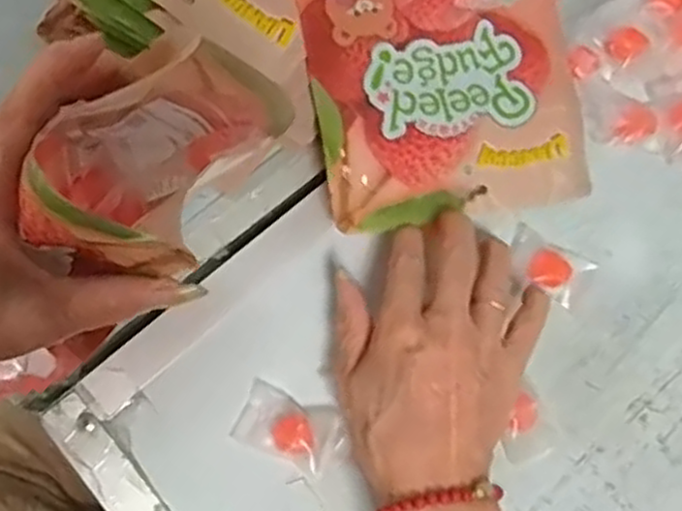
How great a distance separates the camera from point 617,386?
42.1 centimetres

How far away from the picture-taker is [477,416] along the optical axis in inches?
13.76

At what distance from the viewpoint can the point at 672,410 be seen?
0.423 metres

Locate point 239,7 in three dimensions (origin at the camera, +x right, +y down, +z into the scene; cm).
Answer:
(-5.6, -13.5, 40.3)

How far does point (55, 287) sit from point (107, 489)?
0.153 metres

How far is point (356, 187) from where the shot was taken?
40.4 cm

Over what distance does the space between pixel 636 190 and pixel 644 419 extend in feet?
0.428

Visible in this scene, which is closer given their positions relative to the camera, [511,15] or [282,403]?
[282,403]

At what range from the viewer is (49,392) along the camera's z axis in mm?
388

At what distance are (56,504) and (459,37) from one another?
390mm

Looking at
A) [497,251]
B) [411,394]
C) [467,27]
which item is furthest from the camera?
[467,27]

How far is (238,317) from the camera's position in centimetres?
40.8

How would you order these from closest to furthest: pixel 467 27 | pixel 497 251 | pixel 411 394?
pixel 411 394, pixel 497 251, pixel 467 27

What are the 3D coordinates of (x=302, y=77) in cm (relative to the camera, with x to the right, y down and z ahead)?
(-2.1, -9.5, 39.9)

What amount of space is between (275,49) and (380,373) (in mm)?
181

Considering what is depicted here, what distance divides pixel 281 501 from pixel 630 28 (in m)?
0.338

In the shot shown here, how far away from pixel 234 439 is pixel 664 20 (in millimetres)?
350

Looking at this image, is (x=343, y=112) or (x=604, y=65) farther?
(x=604, y=65)

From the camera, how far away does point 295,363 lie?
0.404 meters

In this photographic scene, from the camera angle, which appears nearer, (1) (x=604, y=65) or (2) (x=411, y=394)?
(2) (x=411, y=394)

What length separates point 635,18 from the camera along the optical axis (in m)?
0.469

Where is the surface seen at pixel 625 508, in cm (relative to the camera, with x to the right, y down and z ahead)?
(14.9, 13.4, 40.6)

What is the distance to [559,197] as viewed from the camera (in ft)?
1.446
